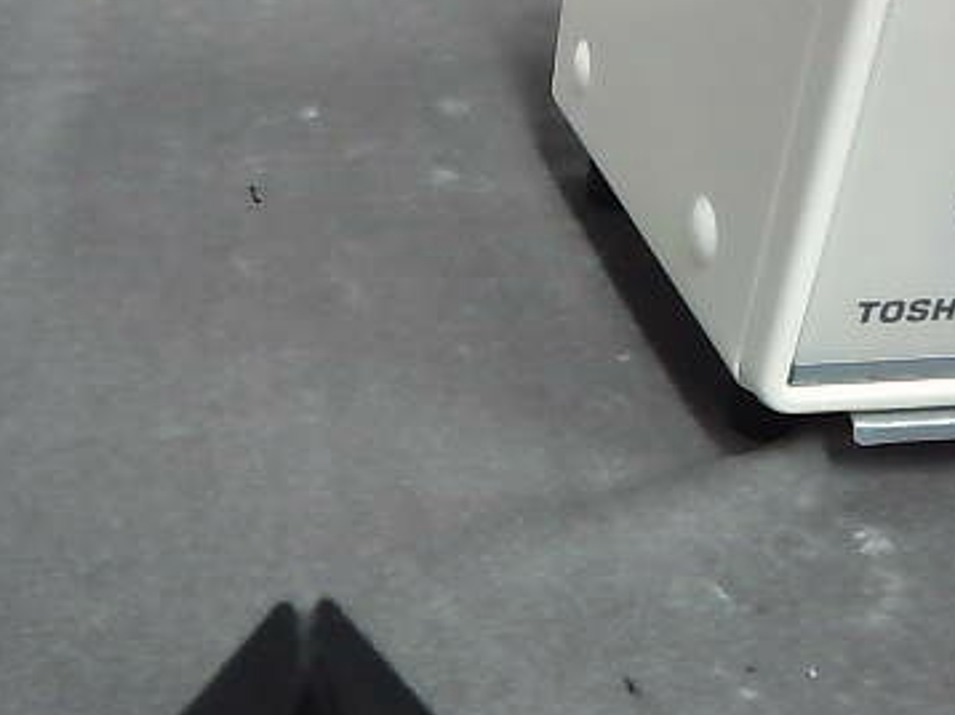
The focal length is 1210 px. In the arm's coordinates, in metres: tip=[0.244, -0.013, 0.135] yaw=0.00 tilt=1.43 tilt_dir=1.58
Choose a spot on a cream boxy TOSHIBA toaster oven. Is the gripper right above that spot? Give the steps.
Cream boxy TOSHIBA toaster oven: pixel (849, 54)
Going straight down, the gripper lands: below the image
Error right in the image ≈ 0.113 m
Error up in the image ≈ 0.162 m
Image right, in the arm's axes = (cos(yaw), sin(yaw)) = (cos(0.00), sin(0.00)) = (1.000, 0.000)
Image up, in the arm's axes = (-sin(yaw), cos(yaw)) = (0.000, 1.000)
Move = error right × image right + error up × image up = 0.113 × (1.000, 0.000) + 0.162 × (0.000, 1.000) = (0.113, 0.162) m
Target = tip + move = (0.244, -0.013) + (0.113, 0.162) = (0.357, 0.149) m
Length of the move = √(0.113² + 0.162²) = 0.198 m
Lined up (within 0.02 m)? 0.198 ≥ 0.02, so no
